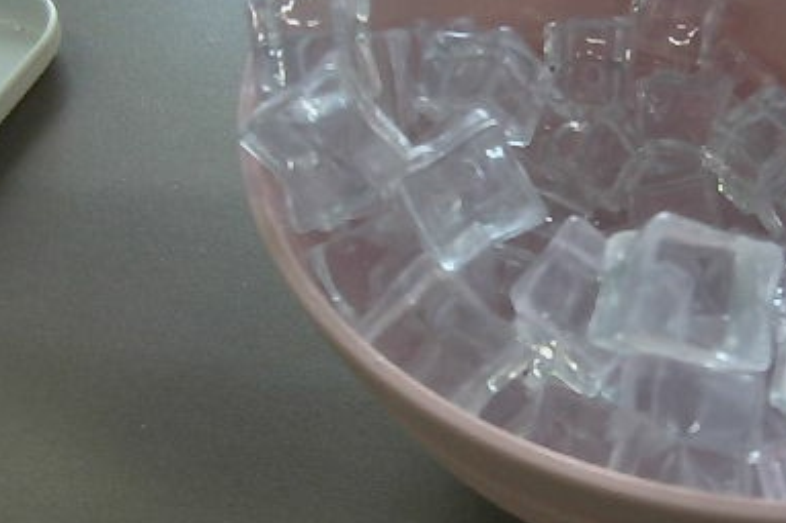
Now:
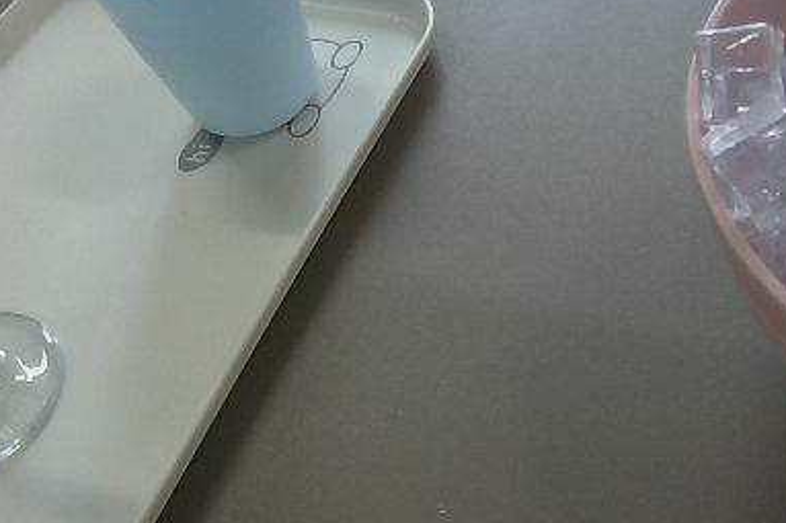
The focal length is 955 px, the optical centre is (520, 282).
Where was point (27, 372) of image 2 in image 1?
out of view
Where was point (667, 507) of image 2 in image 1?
out of view
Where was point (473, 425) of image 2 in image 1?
[39, 518]
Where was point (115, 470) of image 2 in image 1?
out of view
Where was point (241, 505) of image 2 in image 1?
out of view
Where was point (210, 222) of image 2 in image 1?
out of view
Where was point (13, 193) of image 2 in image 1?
out of view
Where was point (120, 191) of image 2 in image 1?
out of view
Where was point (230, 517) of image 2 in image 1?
out of view
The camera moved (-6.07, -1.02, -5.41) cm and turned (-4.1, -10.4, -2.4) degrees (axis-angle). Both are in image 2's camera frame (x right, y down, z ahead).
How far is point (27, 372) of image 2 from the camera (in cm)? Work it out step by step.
Match in image 1: out of view, so can't triangulate
Depth by eye ~ 34.8 cm
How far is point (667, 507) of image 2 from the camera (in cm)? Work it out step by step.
Match in image 1: out of view, so can't triangulate
Depth by eye ~ 28.6 cm
